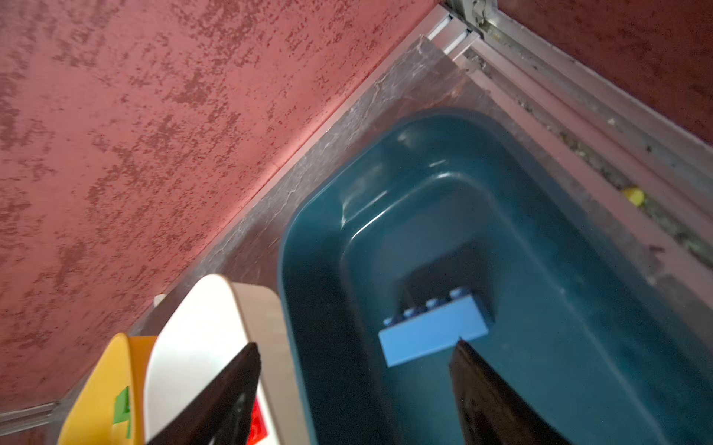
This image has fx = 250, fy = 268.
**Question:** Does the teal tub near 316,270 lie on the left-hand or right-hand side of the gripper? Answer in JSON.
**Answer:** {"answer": "left"}

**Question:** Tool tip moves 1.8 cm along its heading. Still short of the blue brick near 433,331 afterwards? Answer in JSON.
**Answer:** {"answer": true}

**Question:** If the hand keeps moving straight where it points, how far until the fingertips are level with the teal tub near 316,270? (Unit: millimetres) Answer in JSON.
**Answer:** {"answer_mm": 102}

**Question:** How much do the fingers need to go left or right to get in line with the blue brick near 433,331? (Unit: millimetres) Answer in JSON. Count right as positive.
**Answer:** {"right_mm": 49}

